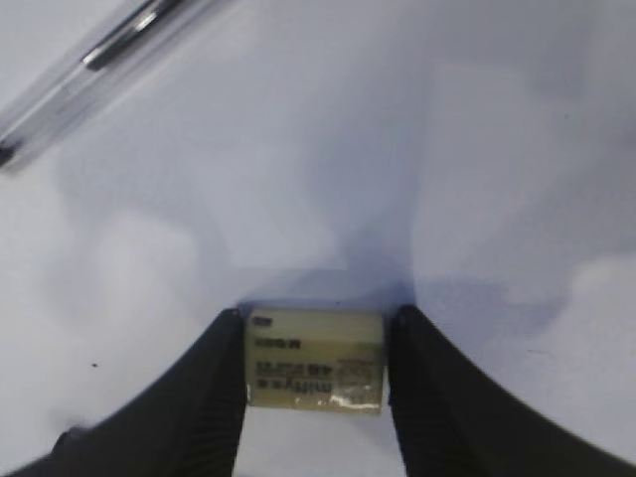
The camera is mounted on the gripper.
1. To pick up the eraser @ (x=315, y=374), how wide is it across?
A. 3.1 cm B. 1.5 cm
A. 3.1 cm
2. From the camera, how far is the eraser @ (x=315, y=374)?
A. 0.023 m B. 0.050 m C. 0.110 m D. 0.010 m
C. 0.110 m
